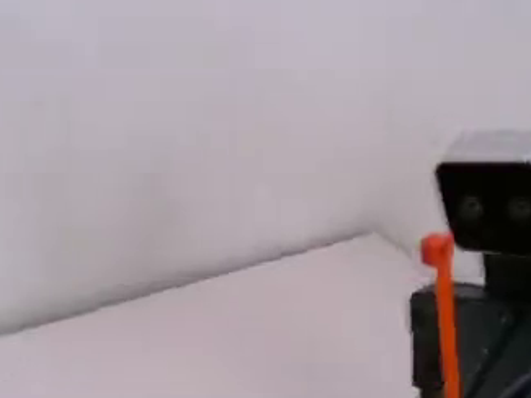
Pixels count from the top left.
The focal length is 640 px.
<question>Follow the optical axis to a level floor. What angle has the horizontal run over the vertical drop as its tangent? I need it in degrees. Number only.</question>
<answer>67</answer>
